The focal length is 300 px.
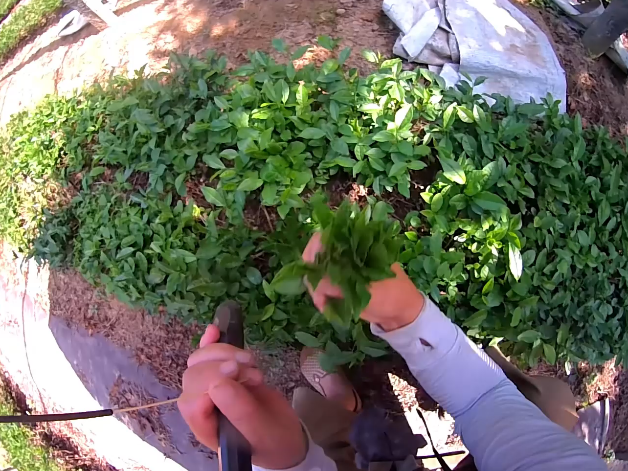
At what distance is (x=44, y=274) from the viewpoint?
0.972 meters

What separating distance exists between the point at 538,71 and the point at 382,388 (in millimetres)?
1047

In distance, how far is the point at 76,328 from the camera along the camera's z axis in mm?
870

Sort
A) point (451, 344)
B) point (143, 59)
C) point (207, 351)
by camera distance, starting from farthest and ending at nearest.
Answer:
point (143, 59) > point (451, 344) > point (207, 351)

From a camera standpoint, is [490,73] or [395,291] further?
[490,73]

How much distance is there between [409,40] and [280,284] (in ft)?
2.523

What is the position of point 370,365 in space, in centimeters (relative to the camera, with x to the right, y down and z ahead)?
(15.3, 34.8, 74.8)

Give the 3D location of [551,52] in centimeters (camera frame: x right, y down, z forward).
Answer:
(78.6, -59.8, 60.9)

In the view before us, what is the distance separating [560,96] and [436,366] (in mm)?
928

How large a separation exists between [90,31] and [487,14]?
1.781 meters

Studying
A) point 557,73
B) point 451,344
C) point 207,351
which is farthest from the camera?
point 557,73

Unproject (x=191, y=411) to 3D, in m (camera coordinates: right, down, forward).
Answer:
(-0.074, 0.108, 0.149)

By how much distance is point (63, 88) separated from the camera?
0.969 meters

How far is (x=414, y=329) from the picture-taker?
11.08 inches

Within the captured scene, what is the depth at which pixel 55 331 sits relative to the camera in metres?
0.857

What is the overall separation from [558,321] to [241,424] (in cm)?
72.4

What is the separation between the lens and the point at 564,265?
48.0 cm

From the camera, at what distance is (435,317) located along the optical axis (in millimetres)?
284

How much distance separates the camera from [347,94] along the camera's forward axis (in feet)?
1.806

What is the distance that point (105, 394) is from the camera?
2.504 ft

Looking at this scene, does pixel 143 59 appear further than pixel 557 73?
Yes

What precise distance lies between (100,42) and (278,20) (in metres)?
0.926

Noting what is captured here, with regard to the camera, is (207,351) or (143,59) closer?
(207,351)
